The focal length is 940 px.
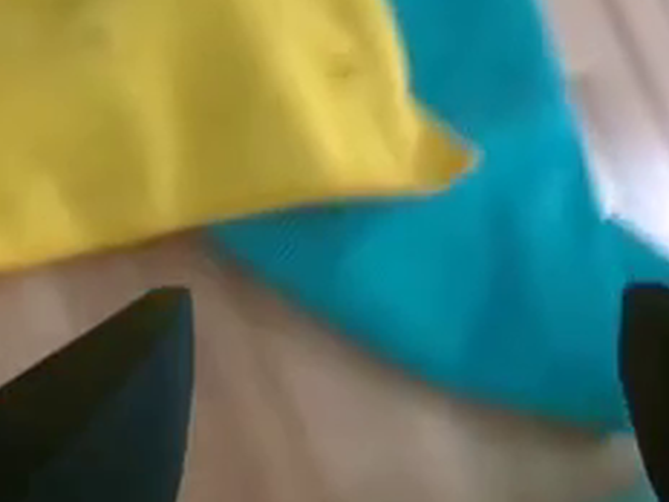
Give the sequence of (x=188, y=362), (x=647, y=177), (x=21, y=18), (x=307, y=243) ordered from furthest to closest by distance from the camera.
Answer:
(x=647, y=177), (x=307, y=243), (x=21, y=18), (x=188, y=362)

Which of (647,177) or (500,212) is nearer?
(500,212)

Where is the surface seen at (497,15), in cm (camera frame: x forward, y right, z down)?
(33.6, 5.9, -8.6)

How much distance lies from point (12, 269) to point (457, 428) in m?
0.151

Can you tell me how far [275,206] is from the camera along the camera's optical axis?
26.2 centimetres

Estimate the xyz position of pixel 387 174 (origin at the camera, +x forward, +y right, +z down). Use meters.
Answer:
(0.276, 0.016, -0.023)

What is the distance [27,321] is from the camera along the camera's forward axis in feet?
0.791

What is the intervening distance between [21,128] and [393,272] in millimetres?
113

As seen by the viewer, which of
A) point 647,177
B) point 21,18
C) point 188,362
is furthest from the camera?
point 647,177

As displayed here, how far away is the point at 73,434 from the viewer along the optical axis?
7.0cm

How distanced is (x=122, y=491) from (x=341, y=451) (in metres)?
0.209

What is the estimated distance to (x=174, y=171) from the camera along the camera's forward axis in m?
0.246

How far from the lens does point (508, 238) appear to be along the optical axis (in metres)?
0.296

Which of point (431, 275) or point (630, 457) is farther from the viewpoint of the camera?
point (630, 457)

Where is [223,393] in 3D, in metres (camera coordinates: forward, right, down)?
(0.268, -0.031, 0.040)

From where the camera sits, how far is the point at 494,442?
32.0 centimetres

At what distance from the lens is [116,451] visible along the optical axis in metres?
0.079

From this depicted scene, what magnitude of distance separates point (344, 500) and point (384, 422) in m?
0.028

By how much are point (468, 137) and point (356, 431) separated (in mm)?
100

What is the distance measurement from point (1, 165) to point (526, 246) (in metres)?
0.160

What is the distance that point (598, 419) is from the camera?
313mm

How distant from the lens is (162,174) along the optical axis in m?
0.245
